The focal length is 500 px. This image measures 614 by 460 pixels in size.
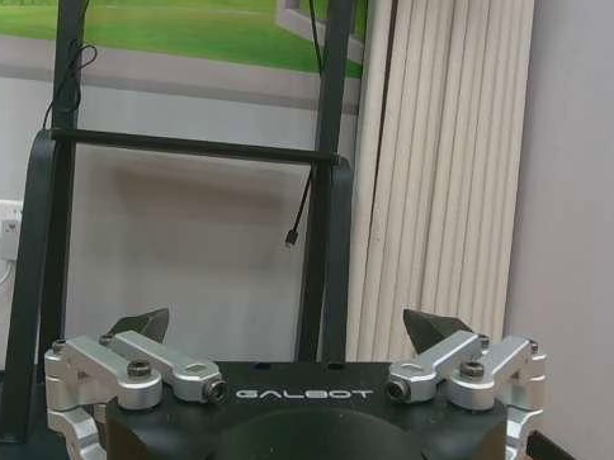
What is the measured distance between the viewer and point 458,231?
1.11m

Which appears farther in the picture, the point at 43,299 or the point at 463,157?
the point at 463,157

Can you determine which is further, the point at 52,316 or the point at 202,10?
the point at 202,10

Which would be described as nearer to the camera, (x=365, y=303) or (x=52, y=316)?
(x=52, y=316)

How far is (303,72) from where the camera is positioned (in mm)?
1122

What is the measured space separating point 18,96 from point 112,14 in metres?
0.26

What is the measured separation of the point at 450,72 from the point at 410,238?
364 mm

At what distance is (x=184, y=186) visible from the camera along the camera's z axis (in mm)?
1085

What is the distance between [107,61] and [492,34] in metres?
0.83

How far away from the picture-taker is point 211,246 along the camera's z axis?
112.2 cm

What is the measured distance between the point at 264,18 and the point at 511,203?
2.263 ft

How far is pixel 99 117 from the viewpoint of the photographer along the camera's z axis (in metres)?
1.02

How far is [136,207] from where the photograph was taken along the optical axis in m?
1.06

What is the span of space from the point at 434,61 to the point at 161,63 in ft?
1.91

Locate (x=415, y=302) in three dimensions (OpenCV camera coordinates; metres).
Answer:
(0.233, 0.156, 1.109)

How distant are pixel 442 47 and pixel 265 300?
685mm

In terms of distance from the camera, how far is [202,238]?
43.84 inches

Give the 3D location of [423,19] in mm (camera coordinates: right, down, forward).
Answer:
(242, -441, 1034)

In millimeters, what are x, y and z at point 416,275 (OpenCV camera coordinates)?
(236, 98, 1103)

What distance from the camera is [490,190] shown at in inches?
44.16

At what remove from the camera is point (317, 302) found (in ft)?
3.47
